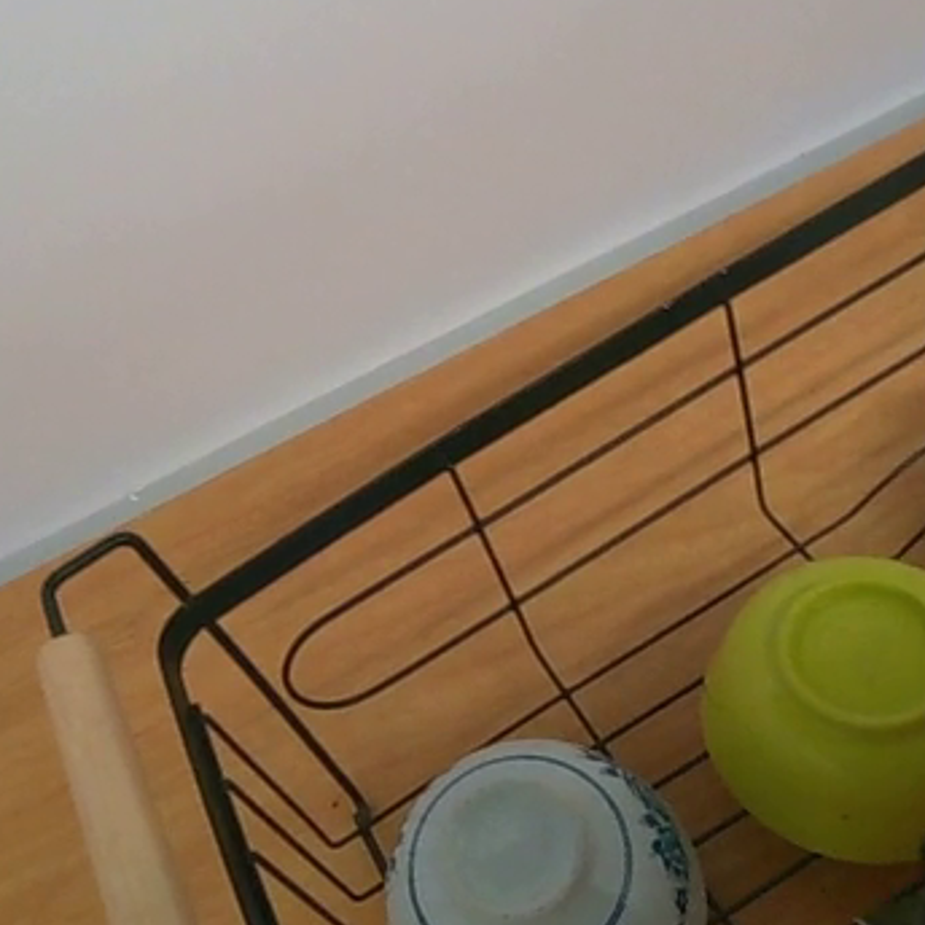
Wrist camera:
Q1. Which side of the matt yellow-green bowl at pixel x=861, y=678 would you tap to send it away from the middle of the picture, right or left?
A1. left

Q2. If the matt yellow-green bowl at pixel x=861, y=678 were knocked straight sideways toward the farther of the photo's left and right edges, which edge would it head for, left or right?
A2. left

